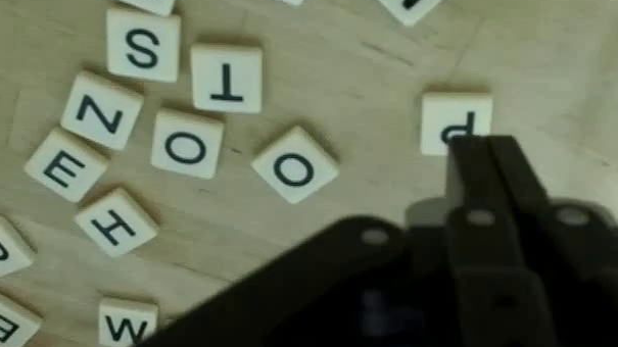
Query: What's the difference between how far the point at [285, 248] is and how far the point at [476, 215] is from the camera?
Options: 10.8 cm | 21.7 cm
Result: 10.8 cm
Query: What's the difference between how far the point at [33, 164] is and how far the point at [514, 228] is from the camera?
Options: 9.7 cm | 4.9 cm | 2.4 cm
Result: 9.7 cm
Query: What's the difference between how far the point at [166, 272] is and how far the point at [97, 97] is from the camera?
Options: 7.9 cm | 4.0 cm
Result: 4.0 cm
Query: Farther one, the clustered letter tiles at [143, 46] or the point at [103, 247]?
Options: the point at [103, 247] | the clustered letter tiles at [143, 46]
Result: the point at [103, 247]
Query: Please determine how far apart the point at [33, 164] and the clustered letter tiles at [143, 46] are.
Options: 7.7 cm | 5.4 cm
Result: 5.4 cm
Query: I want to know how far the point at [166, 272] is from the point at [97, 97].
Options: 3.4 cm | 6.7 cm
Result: 6.7 cm
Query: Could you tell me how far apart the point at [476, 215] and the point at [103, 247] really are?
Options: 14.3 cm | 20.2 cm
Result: 14.3 cm
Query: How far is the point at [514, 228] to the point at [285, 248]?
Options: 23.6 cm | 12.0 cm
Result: 12.0 cm
